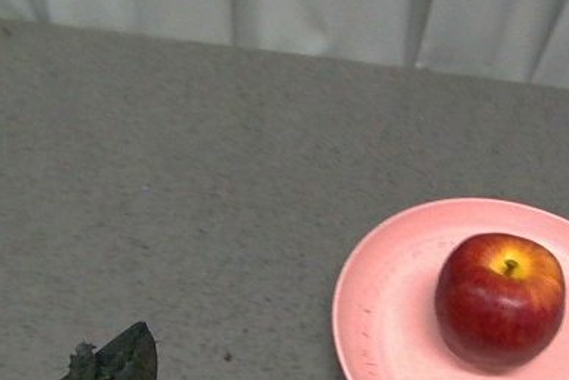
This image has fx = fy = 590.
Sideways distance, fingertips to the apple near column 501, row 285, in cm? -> Best guess: 8 centimeters right.
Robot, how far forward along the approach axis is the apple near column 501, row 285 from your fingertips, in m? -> Something like 0.19 meters.
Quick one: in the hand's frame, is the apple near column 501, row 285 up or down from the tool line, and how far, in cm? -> Shift 12 centimeters down.
